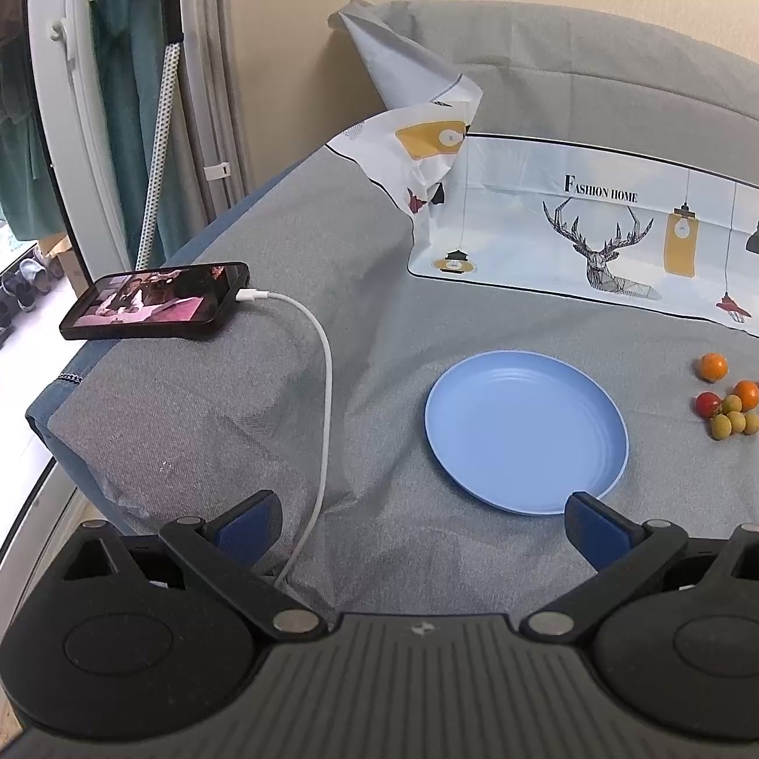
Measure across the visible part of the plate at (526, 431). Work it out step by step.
Actual span ≈ 19.7 cm
Opposite edges: (427, 400), (626, 466)
Span in pixels = √((626 - 427)² + (466 - 400)²) = 210 px
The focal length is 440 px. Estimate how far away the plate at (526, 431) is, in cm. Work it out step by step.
Depth = focal length · actual span / span in pixels = 440 · 19.7 / 210 = 41.3 cm
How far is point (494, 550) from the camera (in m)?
0.319
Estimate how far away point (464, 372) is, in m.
0.440
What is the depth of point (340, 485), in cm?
34.9
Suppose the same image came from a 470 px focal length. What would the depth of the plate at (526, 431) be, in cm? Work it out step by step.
Depth = focal length · actual span / span in pixels = 470 · 19.7 / 210 = 44.1 cm
